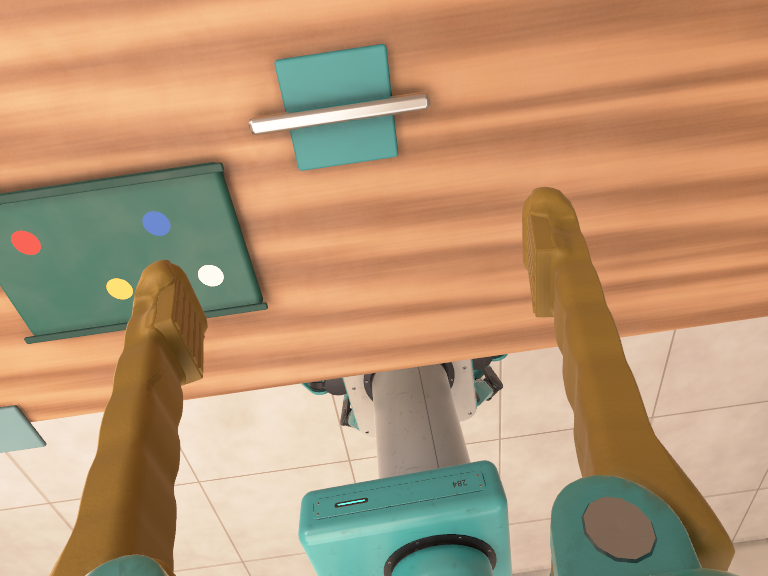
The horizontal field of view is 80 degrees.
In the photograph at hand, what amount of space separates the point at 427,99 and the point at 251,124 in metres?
0.144

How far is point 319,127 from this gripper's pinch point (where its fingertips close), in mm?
250

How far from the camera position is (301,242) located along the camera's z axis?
17.65 inches

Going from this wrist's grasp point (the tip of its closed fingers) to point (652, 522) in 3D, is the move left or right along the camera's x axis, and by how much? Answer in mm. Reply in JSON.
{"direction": "right", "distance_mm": 48}

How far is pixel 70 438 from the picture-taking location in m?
1.638

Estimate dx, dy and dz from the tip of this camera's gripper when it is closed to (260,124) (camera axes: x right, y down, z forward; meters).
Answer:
(-0.090, -0.122, 0.194)

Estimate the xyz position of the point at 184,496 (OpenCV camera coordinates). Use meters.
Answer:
(-0.806, 0.843, 1.849)

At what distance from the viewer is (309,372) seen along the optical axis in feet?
1.757

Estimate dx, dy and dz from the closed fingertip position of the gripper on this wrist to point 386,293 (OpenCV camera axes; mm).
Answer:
(13, 16, 310)

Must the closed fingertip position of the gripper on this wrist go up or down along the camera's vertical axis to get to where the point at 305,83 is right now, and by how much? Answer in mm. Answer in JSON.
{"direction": "up", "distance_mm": 154}

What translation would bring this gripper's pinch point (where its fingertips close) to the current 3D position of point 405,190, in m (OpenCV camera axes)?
(0.030, -0.081, 0.252)

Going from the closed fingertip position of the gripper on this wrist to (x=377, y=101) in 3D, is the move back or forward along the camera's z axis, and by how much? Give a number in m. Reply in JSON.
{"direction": "forward", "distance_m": 0.192}

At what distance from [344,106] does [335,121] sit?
0.045 ft

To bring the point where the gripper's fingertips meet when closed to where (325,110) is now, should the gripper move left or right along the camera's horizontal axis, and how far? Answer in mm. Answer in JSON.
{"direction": "left", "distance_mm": 37}

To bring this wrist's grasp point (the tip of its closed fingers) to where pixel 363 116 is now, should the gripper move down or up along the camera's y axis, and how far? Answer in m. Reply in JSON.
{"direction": "up", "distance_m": 0.129}

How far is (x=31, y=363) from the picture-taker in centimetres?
50.2

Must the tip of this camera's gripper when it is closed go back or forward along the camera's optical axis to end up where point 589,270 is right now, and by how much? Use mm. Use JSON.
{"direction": "back", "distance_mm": 52}

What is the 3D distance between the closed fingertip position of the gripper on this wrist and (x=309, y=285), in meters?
0.306

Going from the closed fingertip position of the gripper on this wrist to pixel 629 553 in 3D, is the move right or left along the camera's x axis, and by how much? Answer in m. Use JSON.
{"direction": "right", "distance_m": 0.043}
